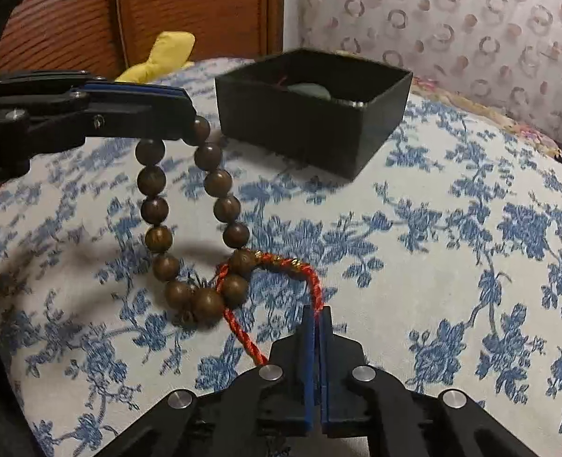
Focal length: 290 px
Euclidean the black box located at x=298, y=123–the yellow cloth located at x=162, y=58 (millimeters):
590
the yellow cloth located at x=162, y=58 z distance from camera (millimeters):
567
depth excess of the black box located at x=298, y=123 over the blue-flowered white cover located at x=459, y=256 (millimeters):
42
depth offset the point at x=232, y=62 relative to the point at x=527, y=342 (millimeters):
331
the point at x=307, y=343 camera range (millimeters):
91
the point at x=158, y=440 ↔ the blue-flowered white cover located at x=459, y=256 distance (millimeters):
173
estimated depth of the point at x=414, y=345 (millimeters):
117
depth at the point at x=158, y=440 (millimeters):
51
